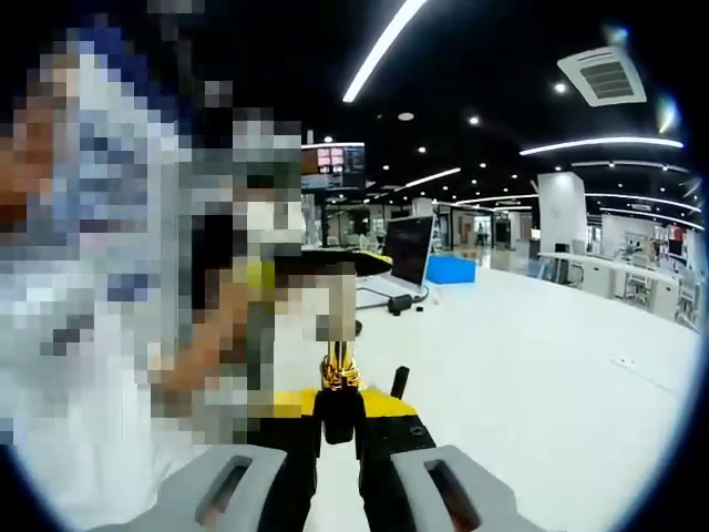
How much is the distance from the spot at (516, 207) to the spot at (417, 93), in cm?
416
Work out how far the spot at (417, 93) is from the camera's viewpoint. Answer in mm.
2249
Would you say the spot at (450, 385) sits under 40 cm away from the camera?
yes
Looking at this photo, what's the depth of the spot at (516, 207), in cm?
452
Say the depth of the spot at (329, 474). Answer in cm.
17
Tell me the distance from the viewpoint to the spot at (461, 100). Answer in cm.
219
